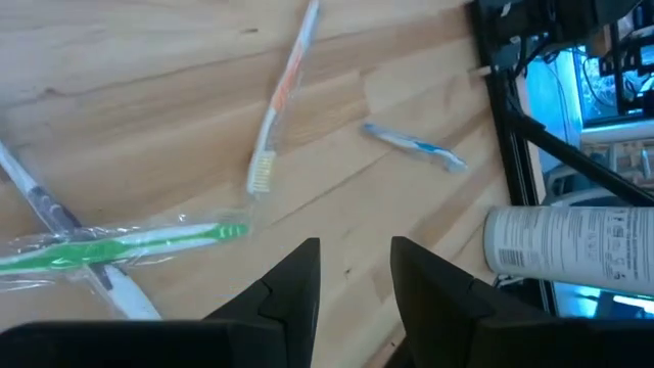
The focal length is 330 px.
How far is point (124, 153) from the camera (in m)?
0.186
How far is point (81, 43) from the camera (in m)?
0.174
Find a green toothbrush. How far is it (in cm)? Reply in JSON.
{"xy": [66, 256], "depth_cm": 15.9}
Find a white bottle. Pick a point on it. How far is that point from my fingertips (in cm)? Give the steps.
Where the fingertips would meet: at (359, 245), depth ≈ 11.0 cm
White bottle: at (585, 245), depth ≈ 40.0 cm
Ahead = object depth − fingertip depth = 40.0 − 11.0 = 29.0 cm
Right of the fingertips ≈ 30.2 cm
Down from the fingertips ≈ 5.3 cm
Total distance = √(ahead² + right² + down²) = √(29.0² + 30.2² + 5.3²) = 42.2 cm
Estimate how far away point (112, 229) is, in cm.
18.1
